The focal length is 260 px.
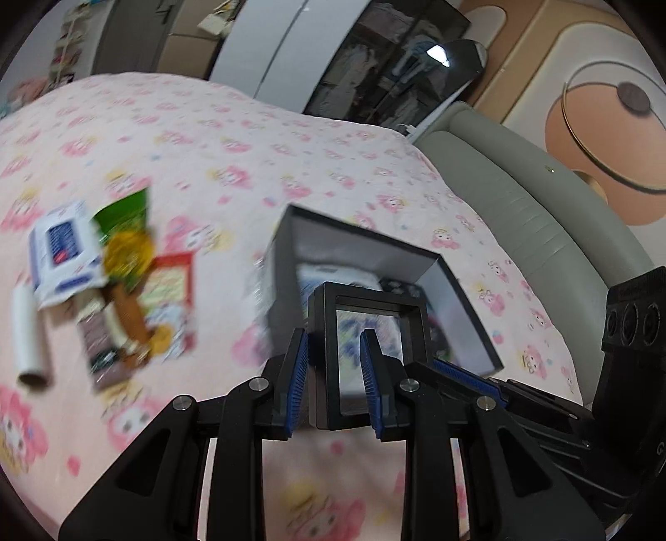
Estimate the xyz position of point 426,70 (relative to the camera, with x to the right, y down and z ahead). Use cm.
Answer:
(79.2, -167.2, 154.2)

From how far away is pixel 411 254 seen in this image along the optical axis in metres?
0.422

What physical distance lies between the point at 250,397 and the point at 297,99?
2.043 metres

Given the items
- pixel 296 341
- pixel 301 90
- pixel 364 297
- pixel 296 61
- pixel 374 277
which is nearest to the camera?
pixel 296 341

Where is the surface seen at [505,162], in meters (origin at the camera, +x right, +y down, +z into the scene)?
(0.776, -0.482, 0.869)

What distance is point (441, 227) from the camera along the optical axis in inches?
26.77

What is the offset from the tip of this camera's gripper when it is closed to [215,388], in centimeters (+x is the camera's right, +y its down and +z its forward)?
(-11.2, 7.9, 8.0)

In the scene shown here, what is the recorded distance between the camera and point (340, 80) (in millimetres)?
1559

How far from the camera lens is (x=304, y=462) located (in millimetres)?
200

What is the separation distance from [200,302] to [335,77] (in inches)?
78.06

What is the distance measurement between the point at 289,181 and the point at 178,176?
0.858 feet

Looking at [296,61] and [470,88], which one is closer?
[470,88]

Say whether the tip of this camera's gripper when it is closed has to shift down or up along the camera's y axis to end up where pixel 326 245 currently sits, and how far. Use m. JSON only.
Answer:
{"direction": "up", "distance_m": 0.071}

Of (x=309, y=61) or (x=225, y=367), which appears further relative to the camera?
(x=309, y=61)

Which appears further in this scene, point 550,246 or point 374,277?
point 550,246

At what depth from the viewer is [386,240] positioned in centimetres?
38.7

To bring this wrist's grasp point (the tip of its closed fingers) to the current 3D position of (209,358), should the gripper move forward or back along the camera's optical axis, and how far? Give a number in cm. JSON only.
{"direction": "forward", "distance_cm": 9.6}

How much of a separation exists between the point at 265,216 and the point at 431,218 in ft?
1.617

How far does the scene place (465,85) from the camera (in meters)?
1.164

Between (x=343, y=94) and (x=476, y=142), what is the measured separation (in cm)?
115.3

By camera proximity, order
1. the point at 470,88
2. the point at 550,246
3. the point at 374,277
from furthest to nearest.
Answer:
the point at 470,88 → the point at 550,246 → the point at 374,277

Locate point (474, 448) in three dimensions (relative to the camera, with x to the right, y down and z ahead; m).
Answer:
(0.043, 0.054, 0.054)

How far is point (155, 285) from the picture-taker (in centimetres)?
24.8

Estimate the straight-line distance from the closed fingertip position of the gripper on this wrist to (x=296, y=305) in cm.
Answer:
9.0

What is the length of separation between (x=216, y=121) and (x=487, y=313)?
0.892 metres

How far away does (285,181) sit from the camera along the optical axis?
1.815 ft

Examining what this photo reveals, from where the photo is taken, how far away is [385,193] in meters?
0.737
